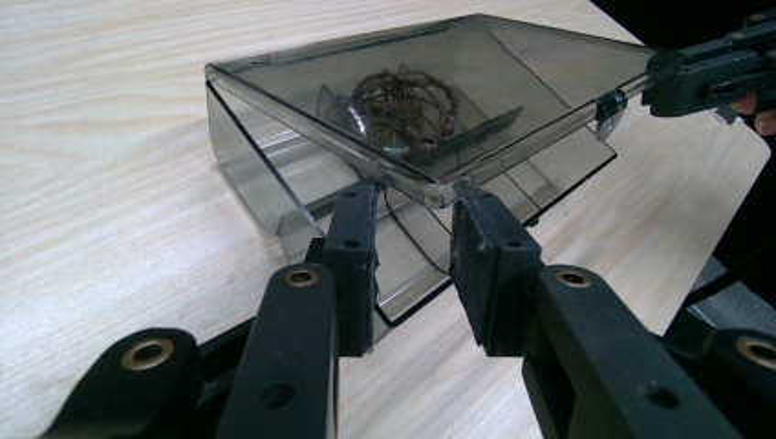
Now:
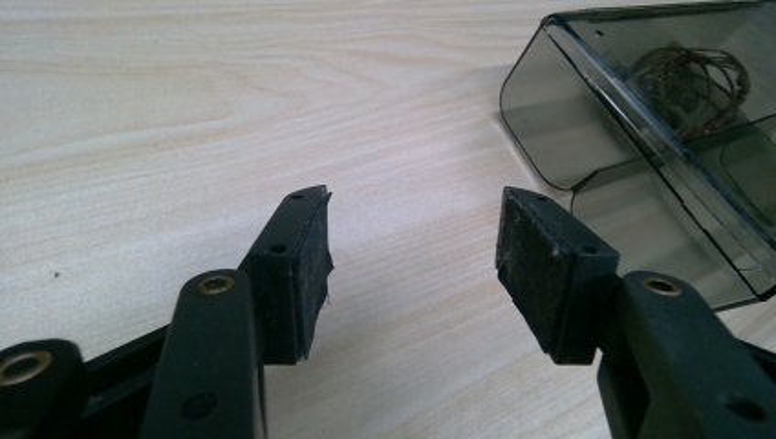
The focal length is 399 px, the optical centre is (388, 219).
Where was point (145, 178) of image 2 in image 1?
out of view
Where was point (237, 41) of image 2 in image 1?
out of view
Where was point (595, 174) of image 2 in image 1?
[281, 220]
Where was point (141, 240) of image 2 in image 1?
out of view
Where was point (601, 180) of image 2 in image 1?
[285, 225]
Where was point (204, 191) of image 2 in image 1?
out of view
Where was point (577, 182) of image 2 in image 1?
[277, 227]
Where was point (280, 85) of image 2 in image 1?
out of view
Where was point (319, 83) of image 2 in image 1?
out of view
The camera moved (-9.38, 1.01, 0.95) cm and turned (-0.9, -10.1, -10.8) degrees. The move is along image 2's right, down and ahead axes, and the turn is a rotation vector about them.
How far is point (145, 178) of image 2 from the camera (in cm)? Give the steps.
Same point in image 1: out of view, so can't triangulate
Depth by eye ~ 13.4 cm
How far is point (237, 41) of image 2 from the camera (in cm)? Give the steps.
Same point in image 1: out of view, so can't triangulate
Depth by eye ~ 17.3 cm
